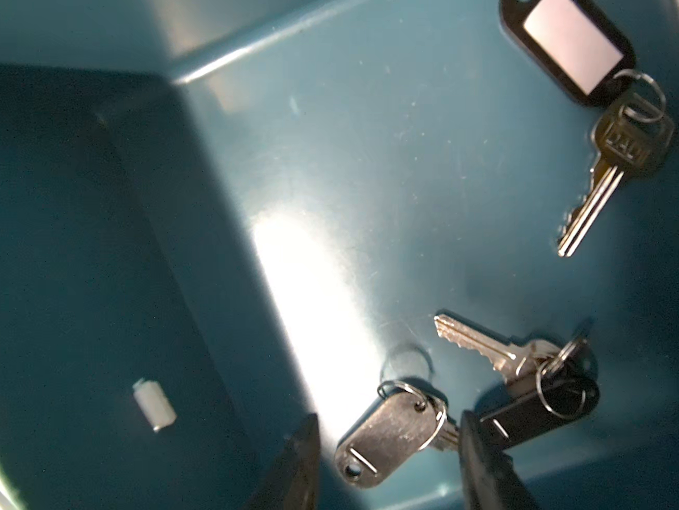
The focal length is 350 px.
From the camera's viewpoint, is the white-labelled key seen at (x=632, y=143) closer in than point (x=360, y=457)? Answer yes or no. Yes.
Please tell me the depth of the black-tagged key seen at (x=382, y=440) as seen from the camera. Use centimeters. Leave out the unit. 13.6
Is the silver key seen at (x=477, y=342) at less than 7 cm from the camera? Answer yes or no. No.
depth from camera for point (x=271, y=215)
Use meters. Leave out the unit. 0.129
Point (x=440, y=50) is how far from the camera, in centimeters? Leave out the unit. 10.9
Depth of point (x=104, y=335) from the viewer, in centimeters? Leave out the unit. 11.1
